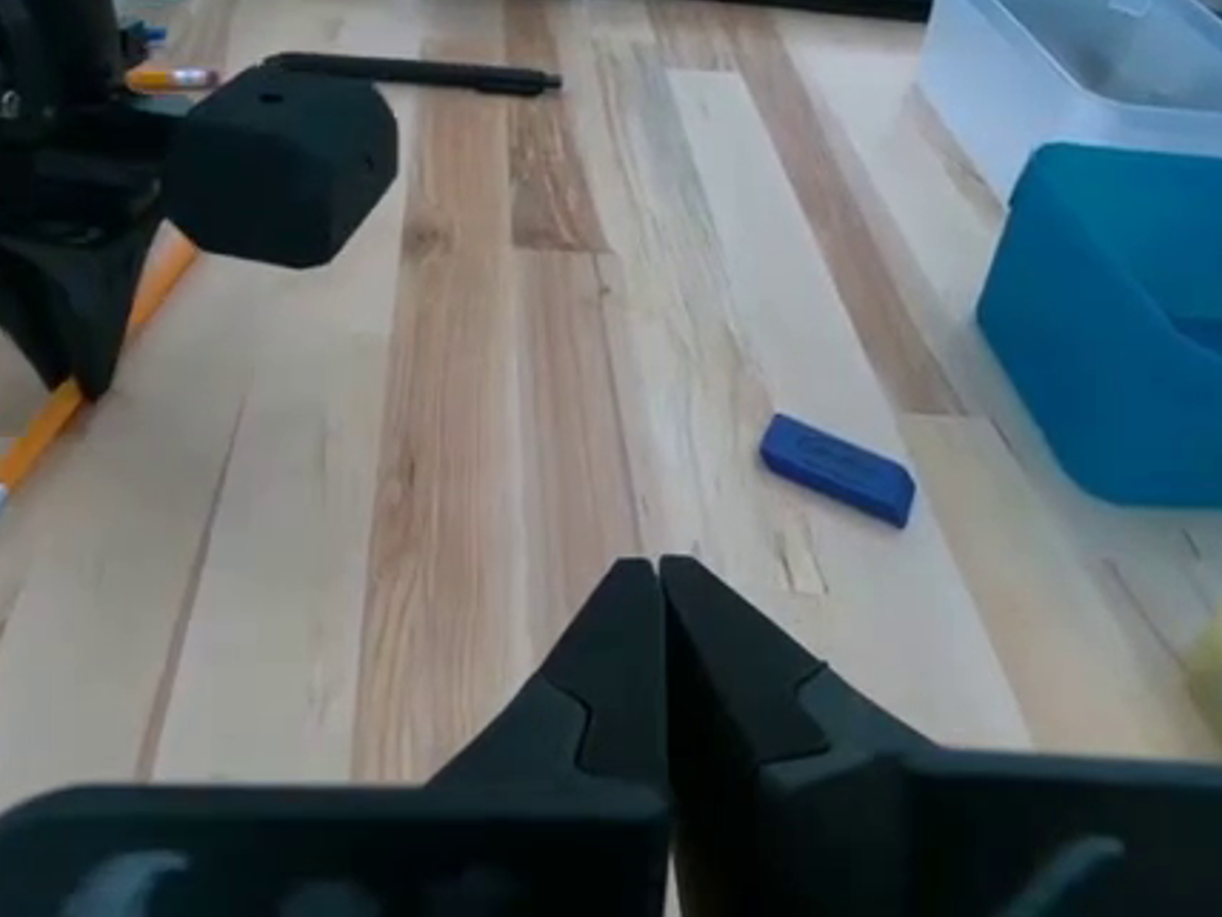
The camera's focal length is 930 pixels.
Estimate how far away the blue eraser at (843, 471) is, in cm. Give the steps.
Actual size: about 5.0 cm
Edge pixels: (767, 438), (913, 502)
Size in the image = sqrt((913 - 767)^2 + (502 - 438)^2) = 159 px
Depth = focal length * actual size / size in the image = 930 * 5.0 / 159 = 29.2 cm
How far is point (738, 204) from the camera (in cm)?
41.8
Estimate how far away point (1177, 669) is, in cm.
26.6
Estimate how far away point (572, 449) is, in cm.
30.0
